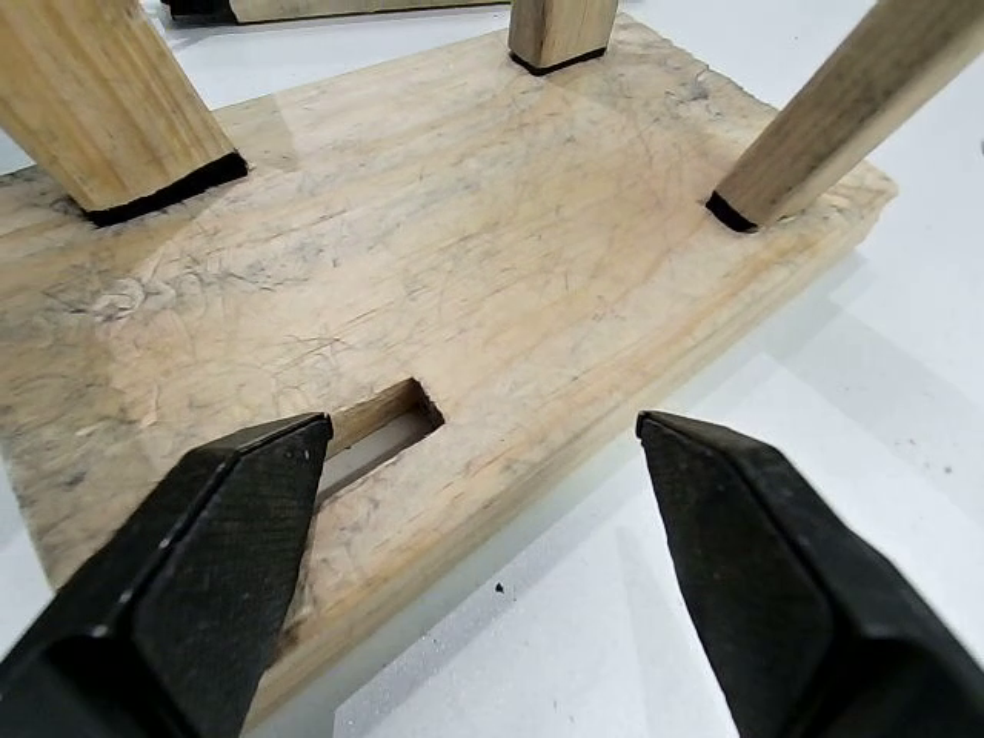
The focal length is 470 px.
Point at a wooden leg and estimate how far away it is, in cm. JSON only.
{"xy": [910, 46], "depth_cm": 9.8}
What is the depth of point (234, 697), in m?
0.065
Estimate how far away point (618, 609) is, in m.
0.104
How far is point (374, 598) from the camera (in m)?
0.092
